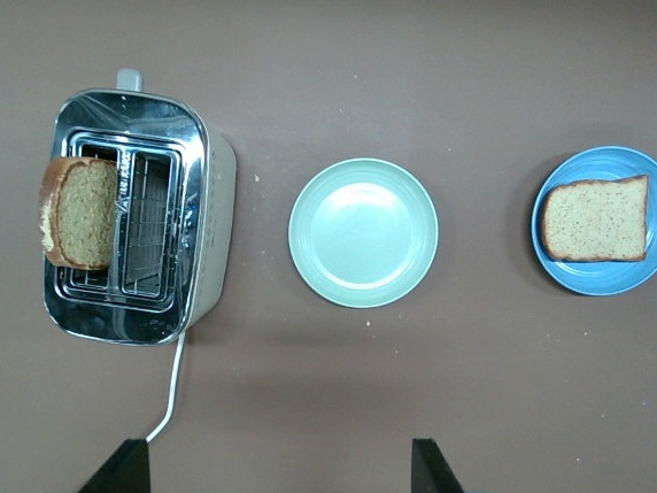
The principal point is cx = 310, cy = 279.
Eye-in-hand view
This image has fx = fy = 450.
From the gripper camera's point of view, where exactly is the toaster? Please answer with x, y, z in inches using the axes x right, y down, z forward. (-5.8, 0.0, 17.4)
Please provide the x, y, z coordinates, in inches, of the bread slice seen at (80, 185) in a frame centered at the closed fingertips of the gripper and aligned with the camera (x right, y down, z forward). (-7.8, -5.8, 9.4)
